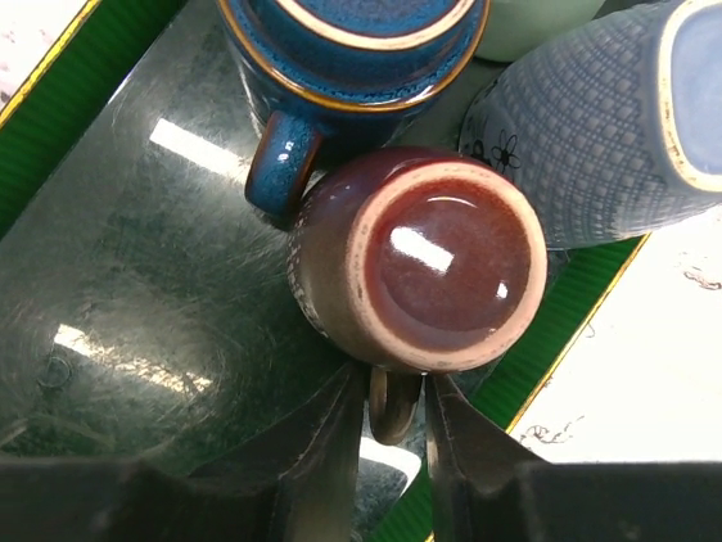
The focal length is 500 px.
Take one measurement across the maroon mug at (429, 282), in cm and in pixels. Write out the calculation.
Real size ≈ 5.5 cm
Edges: (358, 158), (477, 365)
Size in pixels = √((477 − 358)² + (365 − 158)²) = 239 px
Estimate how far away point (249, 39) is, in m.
0.108
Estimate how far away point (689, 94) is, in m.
0.106
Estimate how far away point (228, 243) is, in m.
0.171
